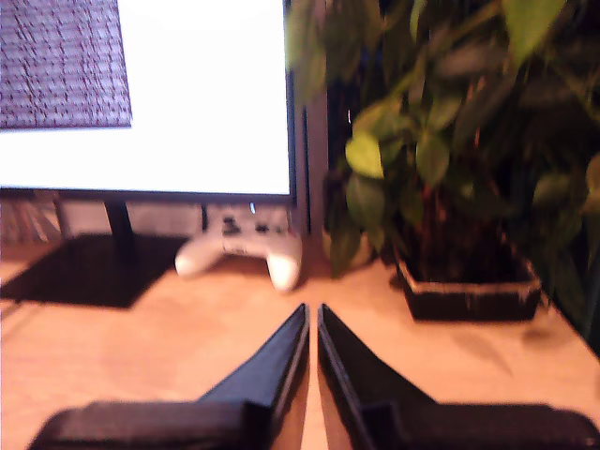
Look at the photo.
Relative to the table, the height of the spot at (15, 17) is 291 mm.
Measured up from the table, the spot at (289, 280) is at 16 mm.
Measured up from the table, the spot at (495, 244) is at 38 mm.
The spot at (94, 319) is 0 mm above the table.
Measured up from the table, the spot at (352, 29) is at 265 mm.
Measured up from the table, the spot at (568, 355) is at 0 mm.
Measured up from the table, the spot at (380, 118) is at 188 mm.
